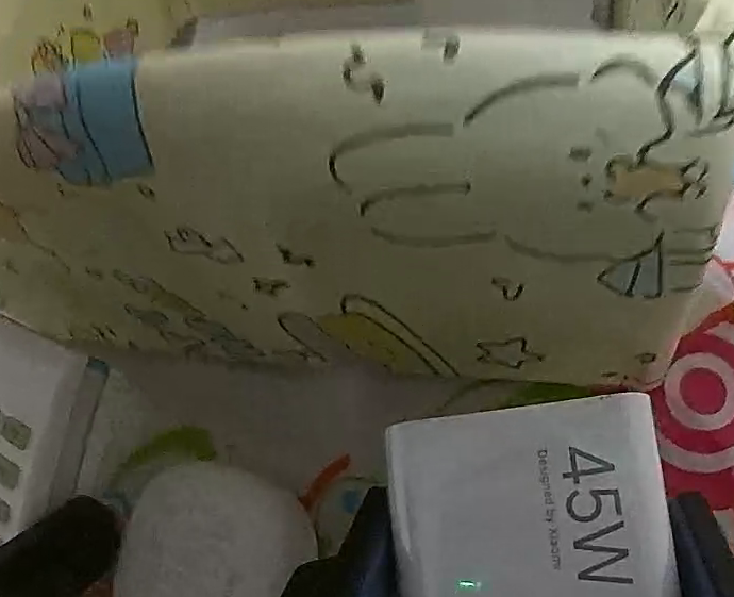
Q1. How far off is the point at column 731, row 281 from whoever took this picture? Spell it out.
A1. Six inches

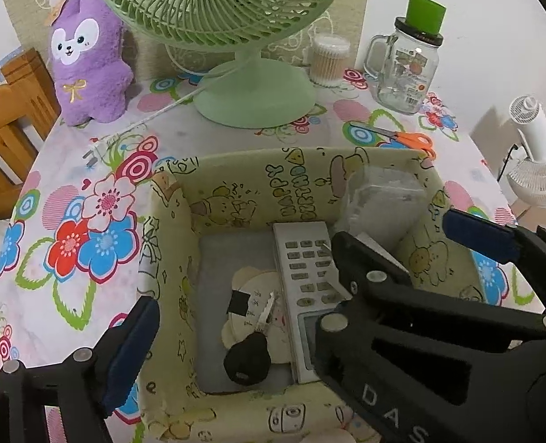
Q2. How far off is the point at column 29, row 139 from whoever took this picture? Spell it out.
A2. Sixteen inches

